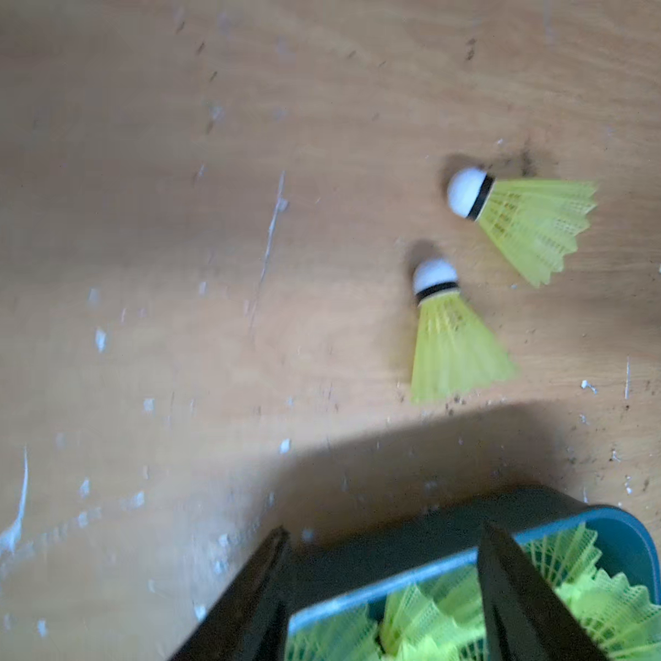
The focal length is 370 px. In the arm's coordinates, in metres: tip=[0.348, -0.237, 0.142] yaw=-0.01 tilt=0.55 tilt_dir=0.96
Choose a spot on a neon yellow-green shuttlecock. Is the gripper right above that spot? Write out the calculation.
Neon yellow-green shuttlecock: at (339, 639)
Going straight down, the gripper lands at: (303, 419)
Offset right in the picture ≈ 0.013 m
Offset up in the picture ≈ -0.106 m
Picture right, in the arm's axes = (cos(yaw), sin(yaw)) = (cos(-0.01), sin(-0.01)) = (1.000, -0.010)
Picture up, in the arm's axes = (-sin(yaw), cos(yaw)) = (0.010, 1.000)
Move = offset right × picture right + offset up × picture up = 0.013 × (1.000, -0.010) + (-0.106) × (0.010, 1.000) = (0.012, -0.106) m
Target = tip + move = (0.348, -0.237) + (0.012, -0.106) = (0.360, -0.343) m
Length of the move = √(0.012² + (-0.106)²) = 0.107 m
Lined up (within 0.02 m)? 0.107 ≥ 0.02, so no
